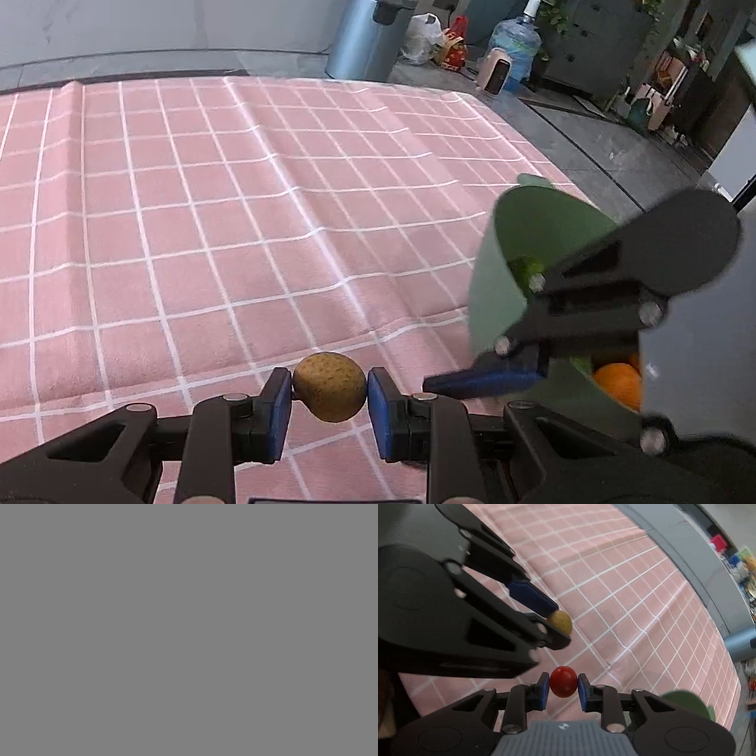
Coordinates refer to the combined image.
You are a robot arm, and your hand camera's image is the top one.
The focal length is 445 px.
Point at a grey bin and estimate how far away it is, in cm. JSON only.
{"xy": [372, 32], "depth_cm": 135.0}
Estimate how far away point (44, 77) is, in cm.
107.8
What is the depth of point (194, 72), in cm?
129.3
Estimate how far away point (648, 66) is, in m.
3.036
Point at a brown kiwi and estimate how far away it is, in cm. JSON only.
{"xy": [331, 386], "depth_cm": 15.4}
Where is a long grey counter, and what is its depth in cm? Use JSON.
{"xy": [95, 20], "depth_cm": 113.1}
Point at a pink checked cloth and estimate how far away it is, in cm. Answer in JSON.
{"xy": [154, 234], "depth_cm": 26.6}
